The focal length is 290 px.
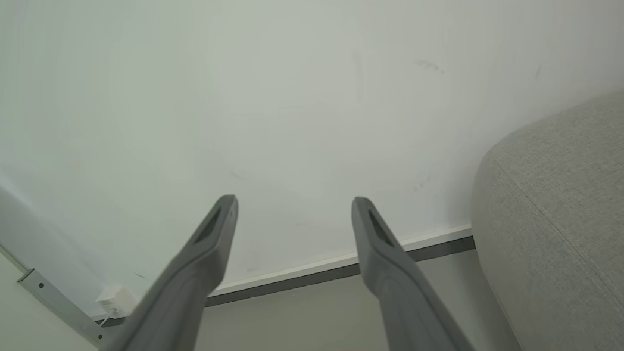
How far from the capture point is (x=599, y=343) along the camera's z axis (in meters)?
0.213

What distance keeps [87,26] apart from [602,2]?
33.43 inches

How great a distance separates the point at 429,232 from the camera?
2.210 ft

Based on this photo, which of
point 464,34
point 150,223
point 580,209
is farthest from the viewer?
point 150,223

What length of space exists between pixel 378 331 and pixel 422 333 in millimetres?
623

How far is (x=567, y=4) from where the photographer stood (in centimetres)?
44.1

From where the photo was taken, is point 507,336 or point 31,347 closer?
point 507,336

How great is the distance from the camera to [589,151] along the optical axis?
0.304 m

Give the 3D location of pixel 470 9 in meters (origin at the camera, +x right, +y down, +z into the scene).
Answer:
(0.242, -0.253, 0.458)

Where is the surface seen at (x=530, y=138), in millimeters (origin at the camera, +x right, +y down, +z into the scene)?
(277, -47, 379)

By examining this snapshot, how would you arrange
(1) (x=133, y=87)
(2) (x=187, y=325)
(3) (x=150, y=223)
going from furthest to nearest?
(3) (x=150, y=223) > (1) (x=133, y=87) > (2) (x=187, y=325)

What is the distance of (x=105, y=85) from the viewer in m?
0.567

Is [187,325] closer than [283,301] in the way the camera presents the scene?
Yes

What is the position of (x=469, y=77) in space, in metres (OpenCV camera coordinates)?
(0.264, -0.166, 0.505)

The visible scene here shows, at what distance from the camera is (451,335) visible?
0.062 metres

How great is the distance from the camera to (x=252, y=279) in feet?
2.633

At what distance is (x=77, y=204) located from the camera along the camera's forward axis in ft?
2.400

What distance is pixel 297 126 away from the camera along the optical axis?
0.575 metres

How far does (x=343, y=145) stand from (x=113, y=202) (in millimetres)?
597

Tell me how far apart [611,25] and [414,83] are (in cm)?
30.2

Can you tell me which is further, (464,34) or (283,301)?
(283,301)

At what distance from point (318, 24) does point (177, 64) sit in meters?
0.268

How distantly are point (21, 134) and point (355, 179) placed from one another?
0.785 metres
